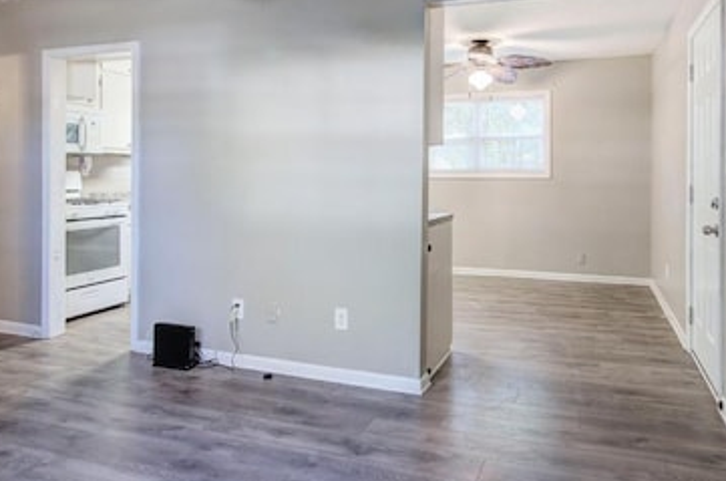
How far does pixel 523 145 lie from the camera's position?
6332mm

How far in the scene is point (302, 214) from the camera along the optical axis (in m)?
3.35

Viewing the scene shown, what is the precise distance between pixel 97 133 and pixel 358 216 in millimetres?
3180

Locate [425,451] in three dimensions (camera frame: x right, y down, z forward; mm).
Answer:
(296, 936, 2507)

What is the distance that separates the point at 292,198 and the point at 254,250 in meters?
0.44

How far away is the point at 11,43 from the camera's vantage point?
13.7 ft

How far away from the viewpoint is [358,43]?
308 cm

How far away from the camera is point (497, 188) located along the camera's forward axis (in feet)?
21.3

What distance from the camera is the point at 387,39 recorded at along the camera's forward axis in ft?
9.85

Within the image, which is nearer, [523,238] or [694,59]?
[694,59]

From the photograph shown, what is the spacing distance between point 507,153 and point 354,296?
12.9ft

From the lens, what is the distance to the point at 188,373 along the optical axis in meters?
3.57

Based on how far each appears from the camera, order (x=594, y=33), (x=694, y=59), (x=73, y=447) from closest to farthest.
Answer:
1. (x=73, y=447)
2. (x=694, y=59)
3. (x=594, y=33)

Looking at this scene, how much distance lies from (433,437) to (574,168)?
4.43m

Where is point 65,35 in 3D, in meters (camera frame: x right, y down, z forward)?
(-2.19, -1.54, 3.96)

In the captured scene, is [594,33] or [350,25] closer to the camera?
[350,25]

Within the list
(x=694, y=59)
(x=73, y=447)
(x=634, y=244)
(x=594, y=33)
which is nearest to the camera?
(x=73, y=447)

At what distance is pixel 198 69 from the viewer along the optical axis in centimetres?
356

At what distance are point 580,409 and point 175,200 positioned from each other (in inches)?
112

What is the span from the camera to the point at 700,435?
253 cm

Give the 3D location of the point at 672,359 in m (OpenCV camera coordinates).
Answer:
(2.11, 0.79, 3.55)

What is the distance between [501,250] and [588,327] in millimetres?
2233

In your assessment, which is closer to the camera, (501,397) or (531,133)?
(501,397)
